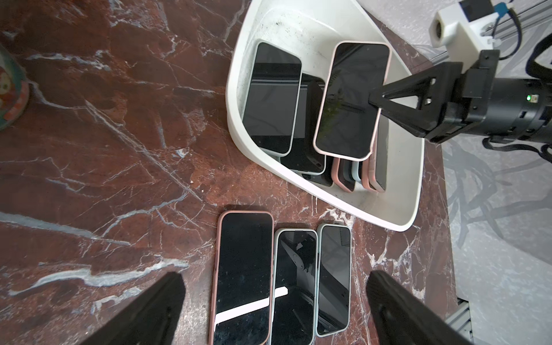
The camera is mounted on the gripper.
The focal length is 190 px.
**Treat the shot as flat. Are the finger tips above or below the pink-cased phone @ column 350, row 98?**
Below

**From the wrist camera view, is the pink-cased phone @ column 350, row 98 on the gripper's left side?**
No

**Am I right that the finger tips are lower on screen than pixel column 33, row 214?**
Yes

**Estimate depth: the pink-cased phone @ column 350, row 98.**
25.1cm

